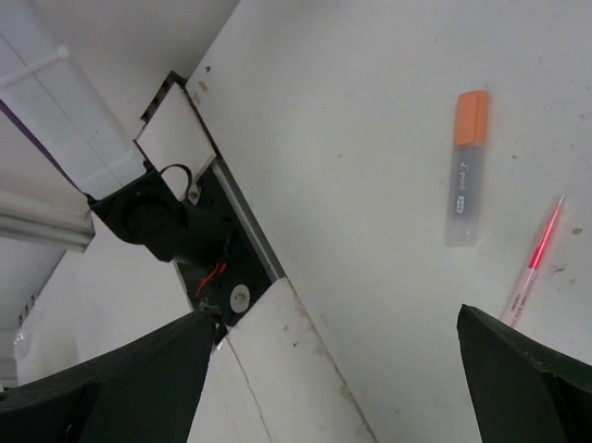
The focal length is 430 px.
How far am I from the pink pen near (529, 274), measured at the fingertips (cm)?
17.8

